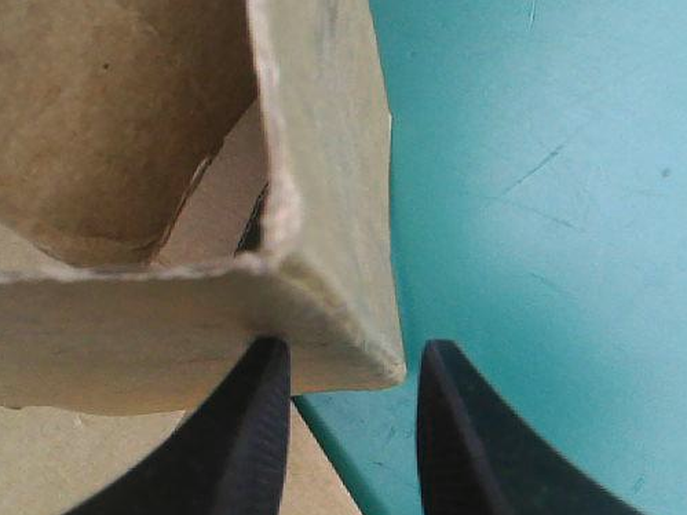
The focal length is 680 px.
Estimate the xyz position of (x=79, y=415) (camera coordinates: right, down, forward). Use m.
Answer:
(-0.107, 0.064, 0.284)

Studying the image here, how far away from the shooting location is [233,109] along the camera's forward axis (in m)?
0.265

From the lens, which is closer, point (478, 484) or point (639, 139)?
point (478, 484)

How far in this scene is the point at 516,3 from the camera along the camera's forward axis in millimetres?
251

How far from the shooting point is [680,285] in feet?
0.771

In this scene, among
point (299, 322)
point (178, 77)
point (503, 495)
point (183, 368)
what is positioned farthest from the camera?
point (178, 77)

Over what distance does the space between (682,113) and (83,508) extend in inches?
9.14

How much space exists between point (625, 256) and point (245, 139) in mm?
149

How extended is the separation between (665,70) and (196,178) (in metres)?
0.181

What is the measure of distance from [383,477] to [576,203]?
0.122 m

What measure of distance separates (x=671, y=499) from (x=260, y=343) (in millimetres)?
183

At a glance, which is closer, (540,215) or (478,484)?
(478,484)

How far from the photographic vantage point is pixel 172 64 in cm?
22.5

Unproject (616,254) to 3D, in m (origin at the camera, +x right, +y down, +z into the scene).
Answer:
(0.096, -0.001, 0.240)

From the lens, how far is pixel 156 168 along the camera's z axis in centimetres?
25.1

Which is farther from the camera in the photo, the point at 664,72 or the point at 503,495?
the point at 664,72

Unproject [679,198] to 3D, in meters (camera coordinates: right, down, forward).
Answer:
(0.116, -0.020, 0.236)

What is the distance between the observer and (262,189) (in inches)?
10.63

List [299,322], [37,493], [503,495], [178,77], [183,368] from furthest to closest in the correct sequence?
[37,493] > [178,77] > [183,368] > [299,322] > [503,495]

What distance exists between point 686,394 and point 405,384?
0.094m

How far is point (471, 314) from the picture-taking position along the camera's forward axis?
251 millimetres

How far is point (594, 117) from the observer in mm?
243

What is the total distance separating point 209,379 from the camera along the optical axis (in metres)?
0.179
